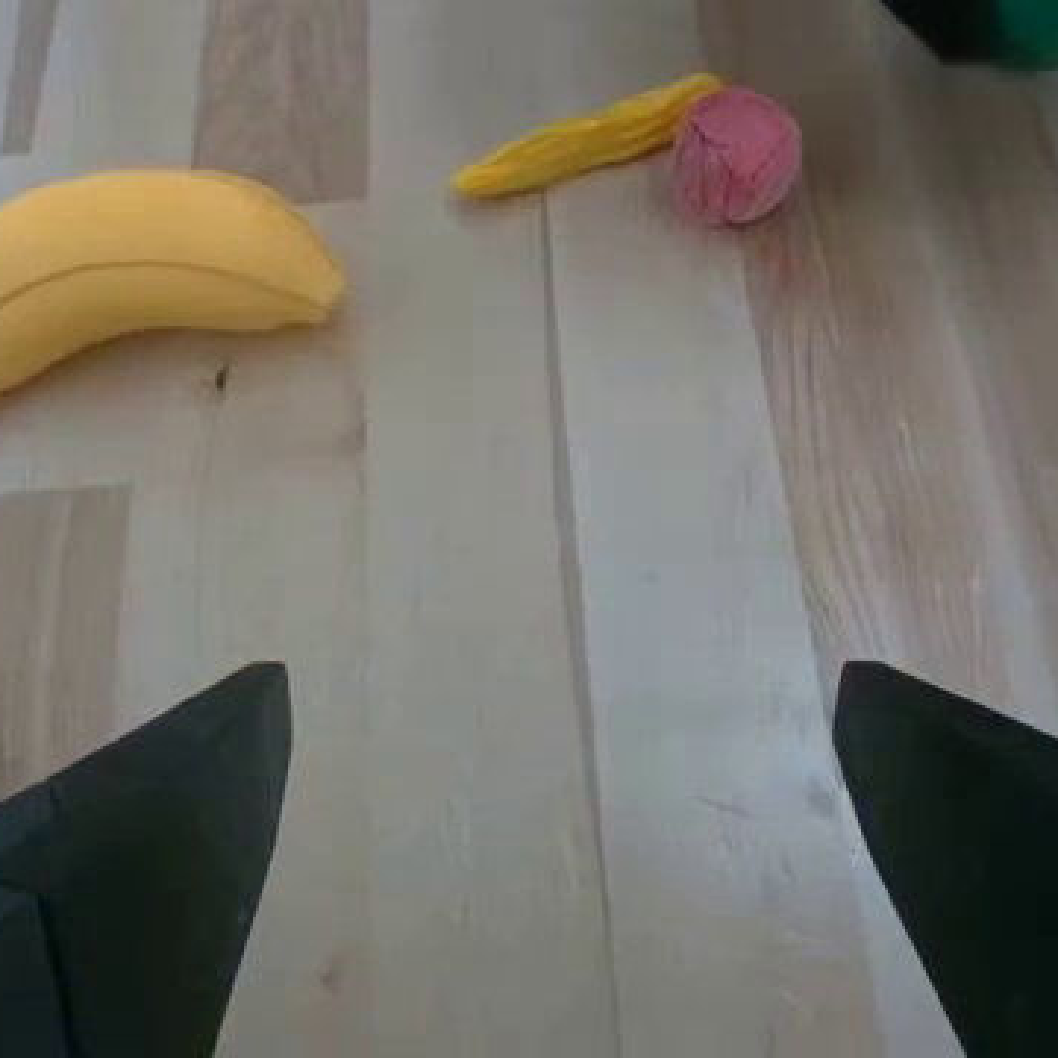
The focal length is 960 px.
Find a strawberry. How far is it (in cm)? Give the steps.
Position in the image: (736, 154)
Edge pixels: (737, 86), (737, 224)
Apparent span = 224 − 86 = 138 px
True span ≈ 2.9 cm
Depth = focal length × true span / apparent span = 960 × 2.9 / 138 = 20.2 cm
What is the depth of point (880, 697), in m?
0.097
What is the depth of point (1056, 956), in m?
0.072
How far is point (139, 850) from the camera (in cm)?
6.9
